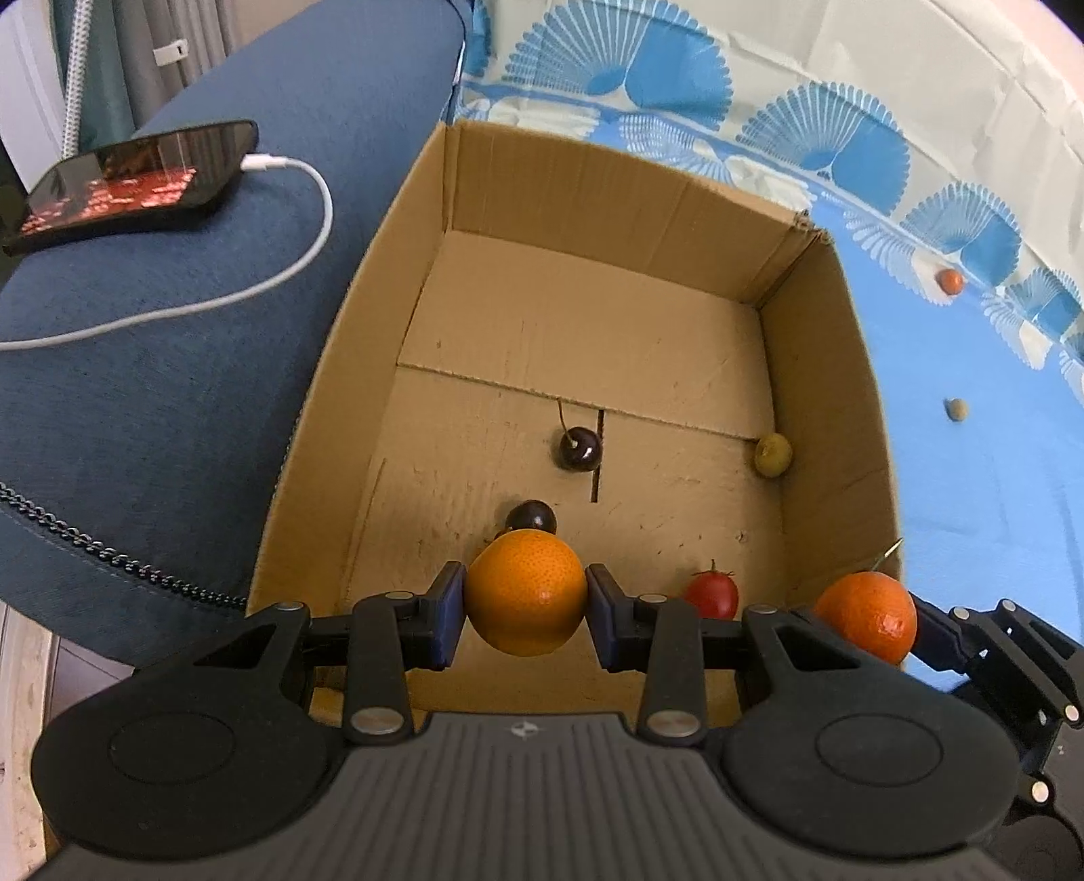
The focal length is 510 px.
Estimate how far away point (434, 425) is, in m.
0.297
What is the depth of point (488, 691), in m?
0.244
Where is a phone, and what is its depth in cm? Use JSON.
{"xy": [136, 177], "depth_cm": 16.7}
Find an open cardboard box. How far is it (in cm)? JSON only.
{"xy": [833, 379], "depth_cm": 27.7}
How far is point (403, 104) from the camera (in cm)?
31.9
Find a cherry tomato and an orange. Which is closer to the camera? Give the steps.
Cherry tomato: pixel (712, 593), depth ≈ 25.3 cm
Orange: pixel (525, 591), depth ≈ 12.4 cm
Comparison: 12.4 < 25.3
Answer: orange
